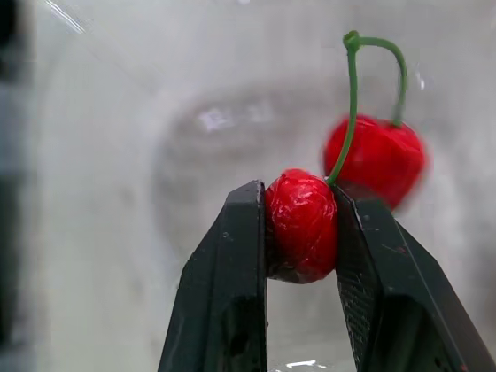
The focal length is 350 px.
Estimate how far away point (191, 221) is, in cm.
14.6
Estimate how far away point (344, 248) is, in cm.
7.6
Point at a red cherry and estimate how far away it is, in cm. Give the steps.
Location: (300, 200)
Edge pixels: (298, 169), (305, 282)
Apparent span = sqrt((305 - 298)^2 + (282 - 169)^2) = 113 px
Real span: about 2.7 cm
Depth = focal length * real span / apparent span = 350 * 2.7 / 113 = 8.4 cm
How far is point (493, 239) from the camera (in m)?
0.14
